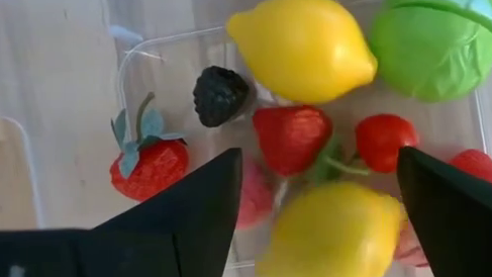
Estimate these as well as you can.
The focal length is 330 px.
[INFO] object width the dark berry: 2.2 cm
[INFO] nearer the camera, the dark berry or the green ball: The green ball
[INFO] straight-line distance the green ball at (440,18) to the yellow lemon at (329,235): 8.6 cm
